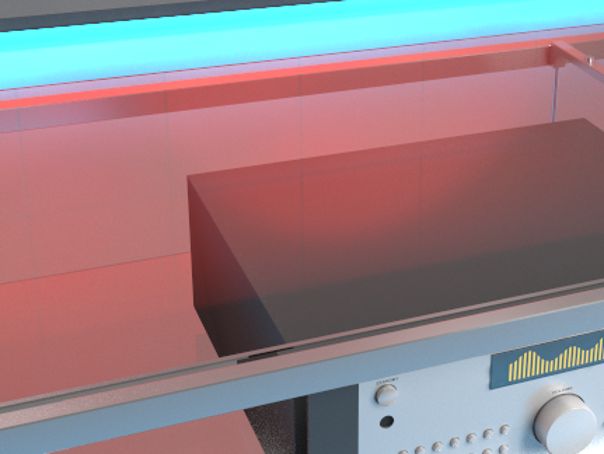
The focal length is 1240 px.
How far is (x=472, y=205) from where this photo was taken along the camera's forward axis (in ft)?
3.32

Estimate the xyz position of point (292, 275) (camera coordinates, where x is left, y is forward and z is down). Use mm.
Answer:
(6, 914, 35)

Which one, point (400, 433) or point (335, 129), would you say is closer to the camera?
point (400, 433)

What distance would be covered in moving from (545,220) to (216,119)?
1.16ft

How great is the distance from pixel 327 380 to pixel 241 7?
3083 mm

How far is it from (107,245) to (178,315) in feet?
0.40

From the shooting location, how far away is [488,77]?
1.28 m

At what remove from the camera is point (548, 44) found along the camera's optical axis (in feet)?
4.52

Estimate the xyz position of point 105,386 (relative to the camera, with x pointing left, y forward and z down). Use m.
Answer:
(0.12, 0.80, 0.10)

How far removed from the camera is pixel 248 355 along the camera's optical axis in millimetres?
822

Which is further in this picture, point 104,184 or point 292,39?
point 292,39

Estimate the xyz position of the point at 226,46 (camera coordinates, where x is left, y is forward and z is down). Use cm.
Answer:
(21, 351, -51)

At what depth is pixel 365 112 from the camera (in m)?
1.20

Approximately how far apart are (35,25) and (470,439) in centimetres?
293

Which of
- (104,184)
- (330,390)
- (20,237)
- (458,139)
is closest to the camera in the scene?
(330,390)

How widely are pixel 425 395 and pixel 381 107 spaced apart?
0.36 meters

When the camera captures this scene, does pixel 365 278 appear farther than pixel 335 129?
No

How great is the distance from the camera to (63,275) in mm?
923

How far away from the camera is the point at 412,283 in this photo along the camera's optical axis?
90 centimetres

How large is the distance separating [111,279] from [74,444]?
0.48 feet

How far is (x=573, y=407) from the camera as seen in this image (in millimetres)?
970

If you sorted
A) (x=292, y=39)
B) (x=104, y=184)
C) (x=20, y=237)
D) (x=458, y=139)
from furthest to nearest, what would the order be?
(x=292, y=39) → (x=458, y=139) → (x=104, y=184) → (x=20, y=237)

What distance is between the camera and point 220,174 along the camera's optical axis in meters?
1.07
